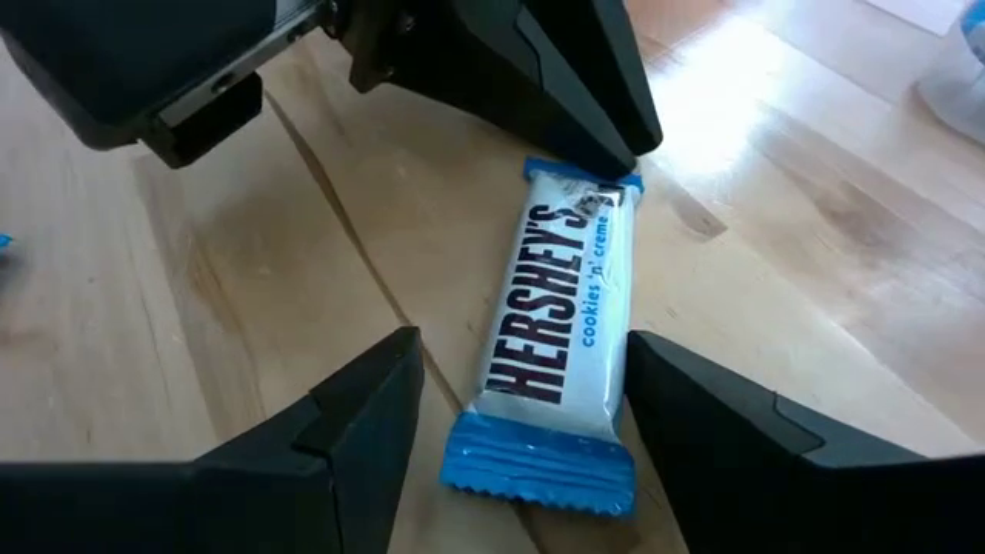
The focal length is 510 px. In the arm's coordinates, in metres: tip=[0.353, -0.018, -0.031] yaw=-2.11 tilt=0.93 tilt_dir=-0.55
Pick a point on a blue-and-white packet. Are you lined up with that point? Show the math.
Blue-and-white packet: at (534, 451)
Spot straight below the gripper: (538, 358)
Offset right in the picture ≈ -0.002 m
Offset up in the picture ≈ -0.021 m
Picture right, in the arm's axes = (cos(yaw), sin(yaw)) = (cos(-2.11), sin(-2.11)) = (-0.513, -0.858)
Picture up, in the arm's axes = (-sin(yaw), cos(yaw)) = (0.858, -0.513)
Move = offset right * picture right + offset up * picture up = -0.002 * (-0.513, -0.858) + (-0.021) * (0.858, -0.513) = (-0.017, 0.012) m
New position = tip + move = (0.353, -0.018) + (-0.017, 0.012) = (0.336, -0.006) m
Distance to move = sqrt((-0.017)^2 + 0.012^2) = 0.021 m
Lined up (within 0.02 m)? 0.021 >= 0.02, so no
